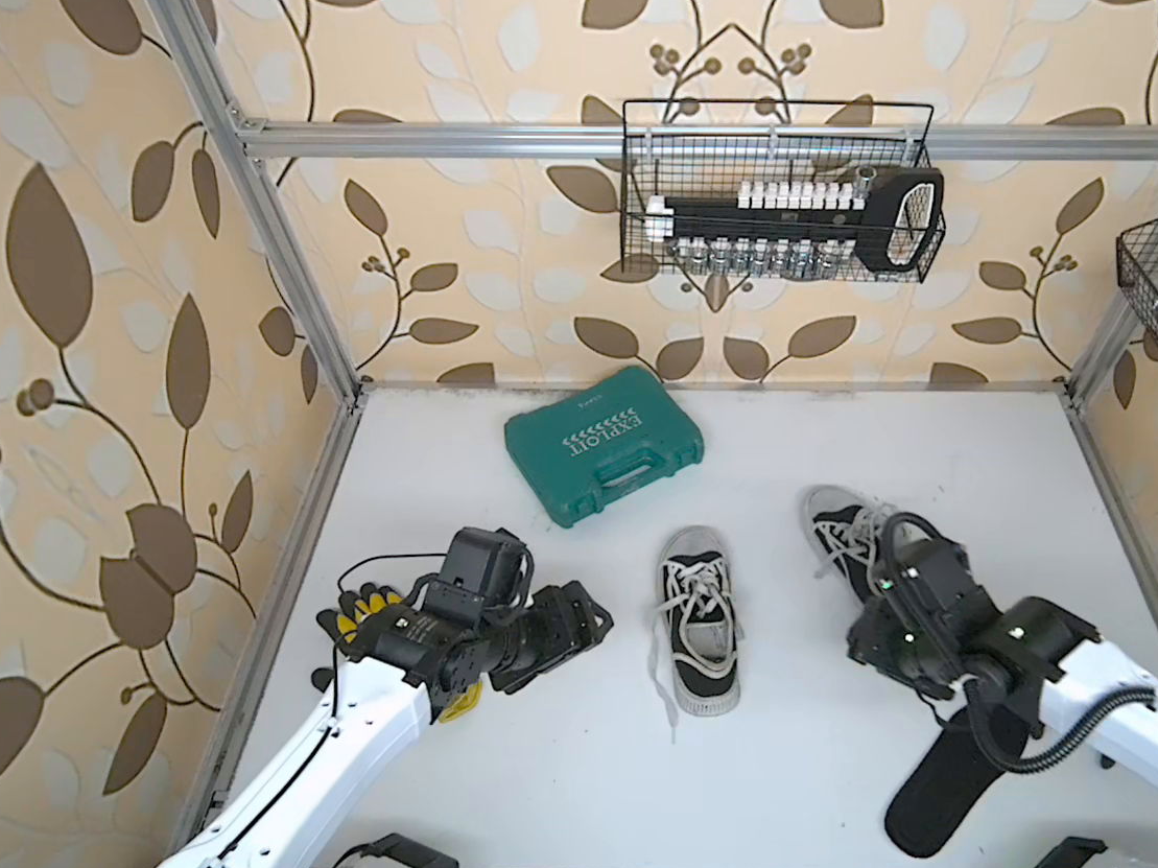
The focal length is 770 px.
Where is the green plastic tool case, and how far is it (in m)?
(593, 445), 1.089 m
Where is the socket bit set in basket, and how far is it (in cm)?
(891, 217), 85.0 cm
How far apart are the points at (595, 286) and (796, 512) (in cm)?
43.2
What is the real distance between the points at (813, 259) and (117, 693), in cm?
86.9
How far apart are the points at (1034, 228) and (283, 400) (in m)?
1.08
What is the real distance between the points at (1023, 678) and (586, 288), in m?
0.80
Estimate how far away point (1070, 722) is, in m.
0.53
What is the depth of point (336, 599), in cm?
98.7
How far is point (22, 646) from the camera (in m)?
0.65
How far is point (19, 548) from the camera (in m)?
0.65
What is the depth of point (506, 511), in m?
1.09
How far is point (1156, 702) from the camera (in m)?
0.50
